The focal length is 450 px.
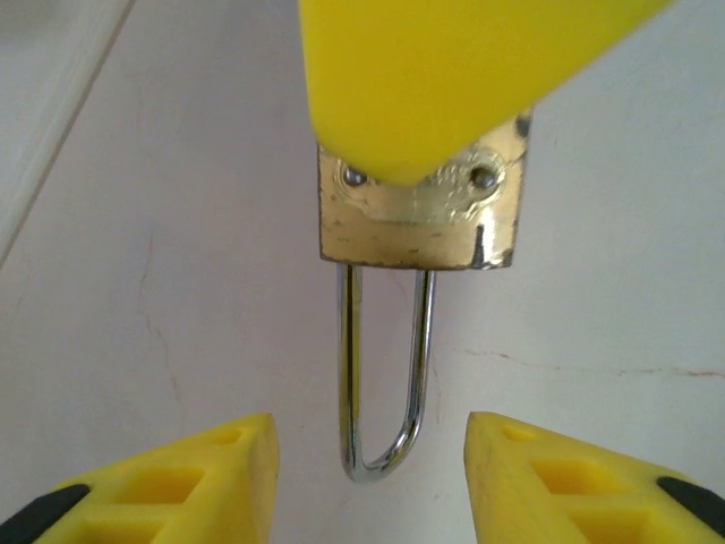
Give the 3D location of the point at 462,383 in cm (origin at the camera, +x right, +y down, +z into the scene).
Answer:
(4.8, 5.4, 21.2)

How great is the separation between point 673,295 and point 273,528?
0.221 metres

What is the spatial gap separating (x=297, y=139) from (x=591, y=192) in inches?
7.84

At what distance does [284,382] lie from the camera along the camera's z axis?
0.257m

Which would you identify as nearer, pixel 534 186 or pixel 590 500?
pixel 590 500

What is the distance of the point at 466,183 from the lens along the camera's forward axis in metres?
0.062

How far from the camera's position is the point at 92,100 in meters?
0.492

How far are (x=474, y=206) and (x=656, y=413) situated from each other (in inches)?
6.48

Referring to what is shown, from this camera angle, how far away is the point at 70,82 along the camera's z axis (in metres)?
0.501

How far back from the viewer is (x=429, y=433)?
8.31 inches

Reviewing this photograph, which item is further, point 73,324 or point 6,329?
point 6,329

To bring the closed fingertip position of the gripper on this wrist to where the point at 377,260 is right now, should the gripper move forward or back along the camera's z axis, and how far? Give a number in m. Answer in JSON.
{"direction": "back", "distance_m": 0.025}

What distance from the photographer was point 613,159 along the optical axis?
217mm

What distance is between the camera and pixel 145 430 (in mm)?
292

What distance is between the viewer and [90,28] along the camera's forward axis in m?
0.511

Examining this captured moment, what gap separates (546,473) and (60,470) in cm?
36.3

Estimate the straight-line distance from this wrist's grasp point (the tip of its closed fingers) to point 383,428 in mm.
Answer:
136

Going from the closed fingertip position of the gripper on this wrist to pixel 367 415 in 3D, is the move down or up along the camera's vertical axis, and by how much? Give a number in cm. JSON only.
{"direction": "down", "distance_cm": 3.9}

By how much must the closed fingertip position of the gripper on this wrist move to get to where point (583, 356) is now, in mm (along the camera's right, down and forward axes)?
(95, 2, 100)

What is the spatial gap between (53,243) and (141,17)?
28.1 centimetres

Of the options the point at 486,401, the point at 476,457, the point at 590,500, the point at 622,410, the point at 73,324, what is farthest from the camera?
the point at 73,324

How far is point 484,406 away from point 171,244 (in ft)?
0.857

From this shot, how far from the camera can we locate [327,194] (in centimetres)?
6.7

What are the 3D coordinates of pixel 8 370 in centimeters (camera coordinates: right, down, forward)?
(-31.0, 8.6, 38.5)

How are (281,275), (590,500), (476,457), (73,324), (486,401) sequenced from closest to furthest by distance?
(590,500)
(476,457)
(486,401)
(281,275)
(73,324)

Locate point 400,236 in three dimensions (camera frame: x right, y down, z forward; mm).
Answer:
(6, -5, 66)

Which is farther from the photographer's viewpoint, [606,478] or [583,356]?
[583,356]
